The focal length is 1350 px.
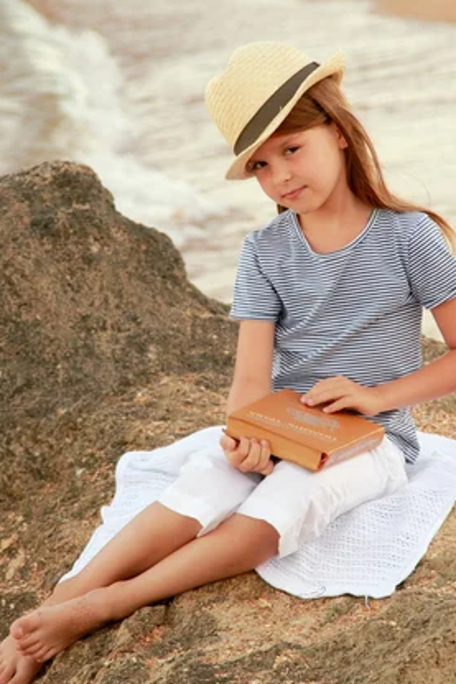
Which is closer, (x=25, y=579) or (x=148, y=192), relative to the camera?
(x=25, y=579)

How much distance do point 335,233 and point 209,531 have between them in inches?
27.9

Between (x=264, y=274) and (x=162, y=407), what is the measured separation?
731 millimetres

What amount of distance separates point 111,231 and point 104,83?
6966mm

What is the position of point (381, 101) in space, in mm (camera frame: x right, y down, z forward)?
(1039, -1630, 9154)

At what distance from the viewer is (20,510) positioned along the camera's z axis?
3.44 meters

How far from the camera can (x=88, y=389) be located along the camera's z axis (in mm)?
3692

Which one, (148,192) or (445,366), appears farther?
(148,192)

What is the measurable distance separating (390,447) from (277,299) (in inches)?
16.6

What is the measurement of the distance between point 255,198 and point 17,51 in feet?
16.8

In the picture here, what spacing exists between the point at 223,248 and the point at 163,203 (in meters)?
0.91

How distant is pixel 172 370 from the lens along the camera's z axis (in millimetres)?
3839

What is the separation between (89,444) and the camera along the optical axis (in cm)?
352

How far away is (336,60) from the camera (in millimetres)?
2852

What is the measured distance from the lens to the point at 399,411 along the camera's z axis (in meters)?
2.95

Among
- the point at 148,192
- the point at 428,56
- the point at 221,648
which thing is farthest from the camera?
the point at 428,56

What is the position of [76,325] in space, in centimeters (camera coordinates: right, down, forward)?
(-43, -5, 386)

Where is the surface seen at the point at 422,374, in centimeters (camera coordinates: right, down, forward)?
(40, 7, 282)

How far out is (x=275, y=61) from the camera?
9.19ft

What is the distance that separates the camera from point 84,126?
9470 mm

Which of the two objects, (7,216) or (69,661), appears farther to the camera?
(7,216)

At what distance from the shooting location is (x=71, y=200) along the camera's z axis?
4.04 m

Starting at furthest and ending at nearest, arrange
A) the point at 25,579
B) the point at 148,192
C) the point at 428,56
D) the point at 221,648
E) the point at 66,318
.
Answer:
the point at 428,56
the point at 148,192
the point at 66,318
the point at 25,579
the point at 221,648
